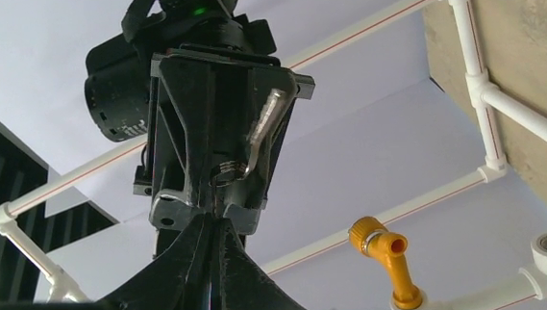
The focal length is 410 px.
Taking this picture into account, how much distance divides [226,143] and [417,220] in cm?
73.3

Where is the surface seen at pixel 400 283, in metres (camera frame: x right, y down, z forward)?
(0.122, 0.125, 0.412)

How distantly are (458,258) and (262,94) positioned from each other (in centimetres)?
72.1

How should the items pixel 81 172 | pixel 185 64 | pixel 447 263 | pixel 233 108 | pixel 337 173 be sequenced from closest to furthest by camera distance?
pixel 185 64
pixel 233 108
pixel 81 172
pixel 447 263
pixel 337 173

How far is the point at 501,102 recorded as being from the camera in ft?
2.21

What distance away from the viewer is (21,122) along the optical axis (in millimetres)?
846

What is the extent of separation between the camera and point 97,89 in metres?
0.27

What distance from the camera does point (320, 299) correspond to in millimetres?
826

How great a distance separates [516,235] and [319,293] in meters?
0.37

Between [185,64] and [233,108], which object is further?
[233,108]

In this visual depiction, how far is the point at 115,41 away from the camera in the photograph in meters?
0.29

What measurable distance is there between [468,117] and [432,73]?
135mm

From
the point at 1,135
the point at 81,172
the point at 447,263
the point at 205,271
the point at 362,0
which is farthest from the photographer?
the point at 1,135

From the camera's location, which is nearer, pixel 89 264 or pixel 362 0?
pixel 362 0

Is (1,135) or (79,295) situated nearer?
(79,295)

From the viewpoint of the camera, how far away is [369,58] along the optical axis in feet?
3.19

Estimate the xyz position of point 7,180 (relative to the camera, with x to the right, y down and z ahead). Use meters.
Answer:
(-1.709, 0.163, 2.490)

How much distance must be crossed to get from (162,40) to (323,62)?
70.5 cm

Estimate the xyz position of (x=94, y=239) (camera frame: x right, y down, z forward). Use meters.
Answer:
(-0.518, 0.243, 1.148)

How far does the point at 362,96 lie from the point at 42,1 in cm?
73.4

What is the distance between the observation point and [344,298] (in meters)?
0.81

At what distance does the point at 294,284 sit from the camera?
86.0cm

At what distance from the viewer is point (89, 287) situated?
104.2cm
